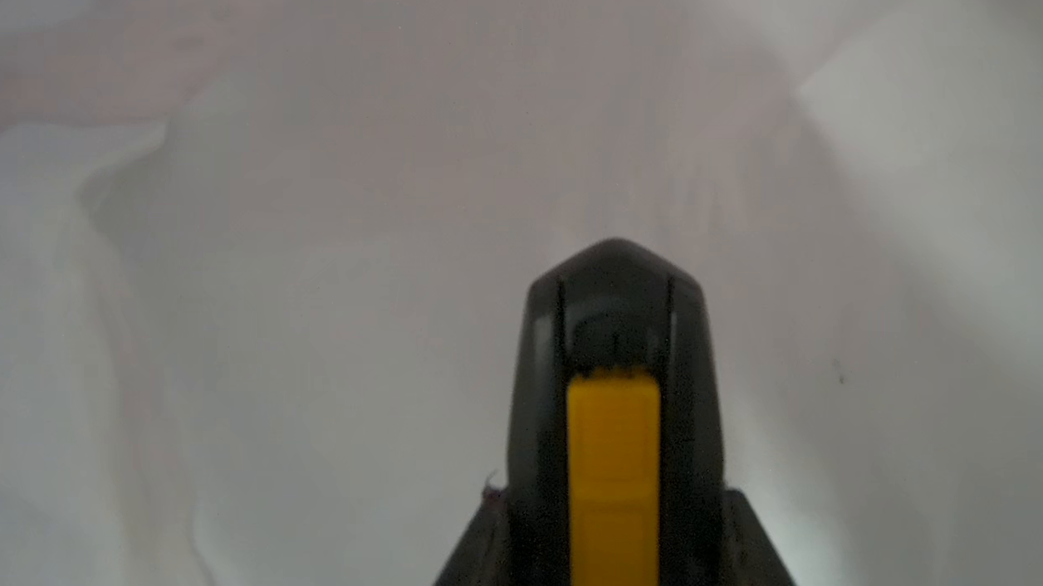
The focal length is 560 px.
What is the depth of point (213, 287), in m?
0.200
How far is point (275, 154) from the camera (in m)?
0.203
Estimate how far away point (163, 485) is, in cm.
19.4
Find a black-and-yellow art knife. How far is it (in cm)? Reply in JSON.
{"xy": [611, 417], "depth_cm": 7.6}
